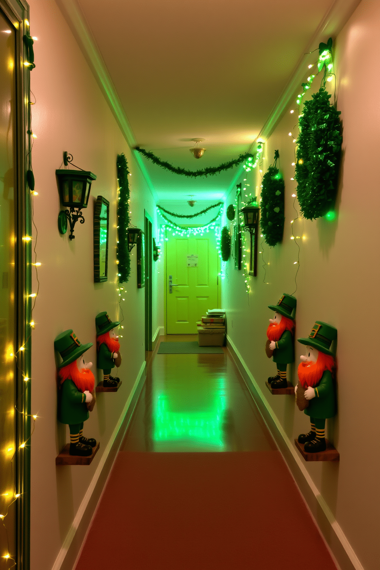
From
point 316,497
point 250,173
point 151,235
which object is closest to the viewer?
point 316,497

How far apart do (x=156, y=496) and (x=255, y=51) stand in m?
2.76

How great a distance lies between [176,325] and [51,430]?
22.8ft

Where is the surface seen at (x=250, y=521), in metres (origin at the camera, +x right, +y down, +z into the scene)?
(0.34, 1.32, 2.37)

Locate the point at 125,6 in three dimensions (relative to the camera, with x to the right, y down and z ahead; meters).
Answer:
(-0.31, -1.34, 2.04)

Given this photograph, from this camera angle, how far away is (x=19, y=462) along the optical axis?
1.45m

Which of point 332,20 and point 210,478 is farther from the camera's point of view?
point 210,478

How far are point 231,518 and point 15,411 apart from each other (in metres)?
1.56

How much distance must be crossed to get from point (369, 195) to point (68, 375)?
1.51 m

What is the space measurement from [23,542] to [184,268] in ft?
24.2

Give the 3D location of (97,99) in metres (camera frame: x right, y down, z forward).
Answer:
(-0.60, -1.20, 2.73)

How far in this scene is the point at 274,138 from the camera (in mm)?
3609

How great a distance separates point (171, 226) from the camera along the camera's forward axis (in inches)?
342

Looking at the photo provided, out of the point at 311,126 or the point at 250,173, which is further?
the point at 250,173

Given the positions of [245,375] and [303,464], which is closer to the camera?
[303,464]

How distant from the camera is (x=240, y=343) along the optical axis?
5797 millimetres

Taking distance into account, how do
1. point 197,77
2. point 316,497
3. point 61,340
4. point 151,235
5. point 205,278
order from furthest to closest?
point 205,278, point 151,235, point 197,77, point 316,497, point 61,340

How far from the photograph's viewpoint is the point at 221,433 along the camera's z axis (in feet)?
11.8

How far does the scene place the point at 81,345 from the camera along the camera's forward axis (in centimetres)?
209

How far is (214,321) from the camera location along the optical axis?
7.49 metres

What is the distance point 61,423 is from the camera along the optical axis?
1925mm

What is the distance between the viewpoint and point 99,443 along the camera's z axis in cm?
203

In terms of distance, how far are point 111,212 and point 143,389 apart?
2.43 metres
